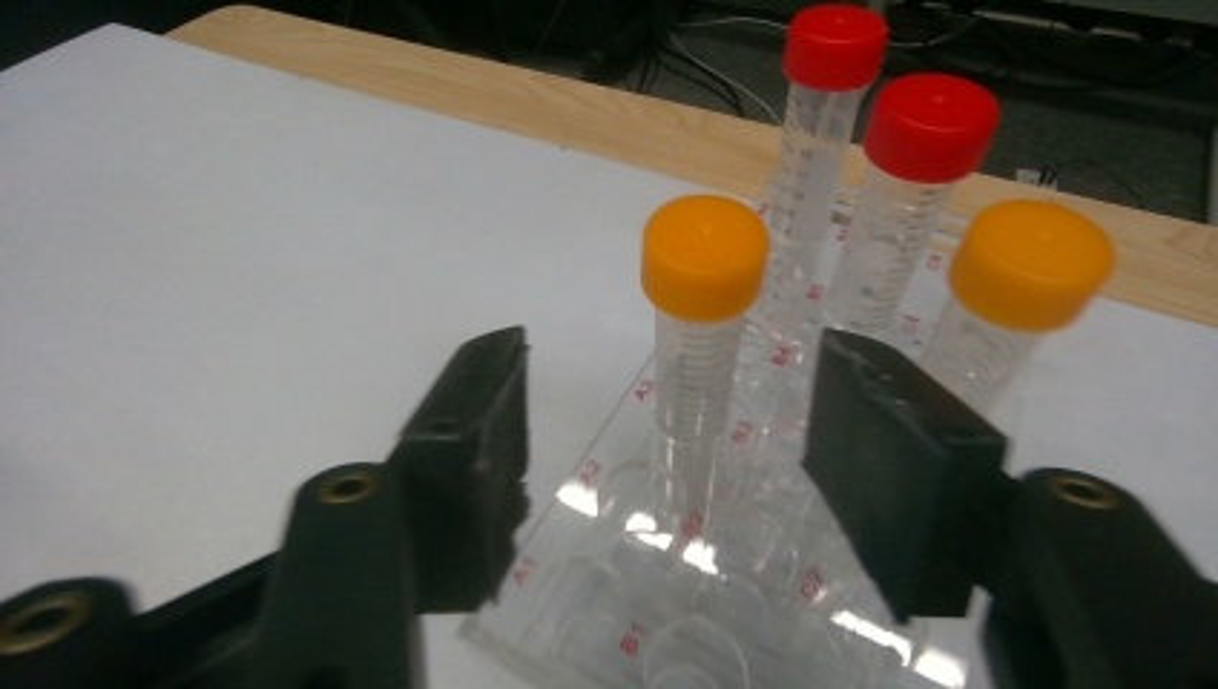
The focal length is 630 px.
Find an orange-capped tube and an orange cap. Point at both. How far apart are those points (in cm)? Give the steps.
Orange-capped tube: pixel (1032, 259), depth ≈ 9.4 cm
Orange cap: pixel (705, 233), depth ≈ 10.1 cm
Difference across the image ≈ 4.9 cm
Depth difference = 10.1 − 9.4 = 0.7 cm
Straight-line distance = √(difference across the image² + depth difference²) = √(4.9² + 0.7²) = 4.9 cm
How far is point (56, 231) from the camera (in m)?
0.311
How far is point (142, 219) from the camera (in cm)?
31.4
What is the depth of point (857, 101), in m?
0.143
